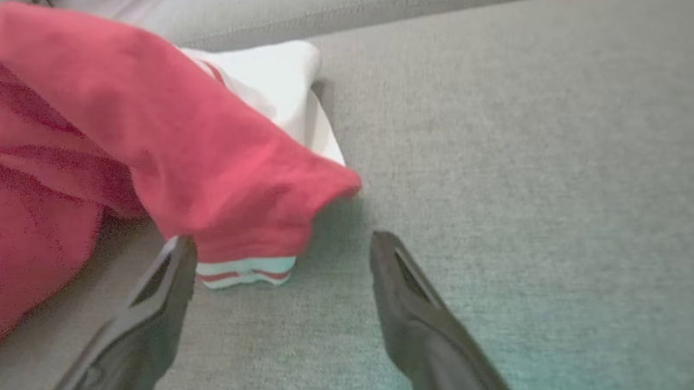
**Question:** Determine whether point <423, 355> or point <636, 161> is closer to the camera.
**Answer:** point <423, 355>

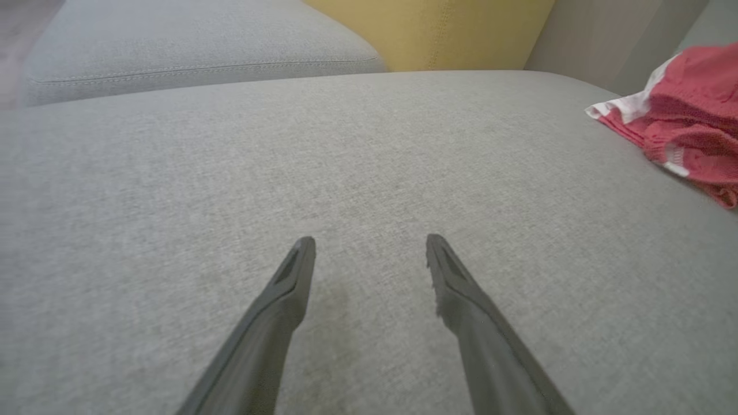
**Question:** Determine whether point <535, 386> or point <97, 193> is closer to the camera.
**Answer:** point <535, 386>

